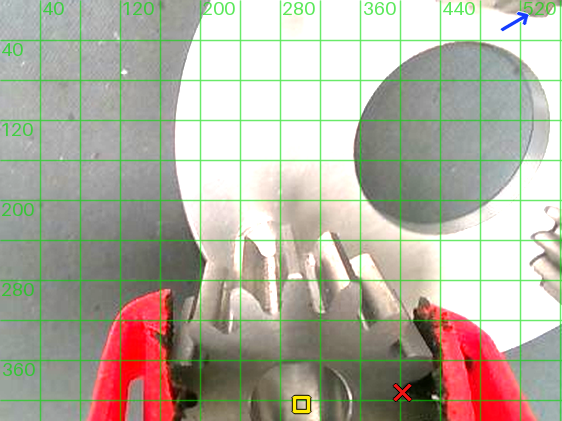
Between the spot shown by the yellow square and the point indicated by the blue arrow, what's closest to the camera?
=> the spot shown by the yellow square
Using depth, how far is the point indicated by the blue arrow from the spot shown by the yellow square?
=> 8.6 centimetres
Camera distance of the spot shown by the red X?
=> 8.6 centimetres
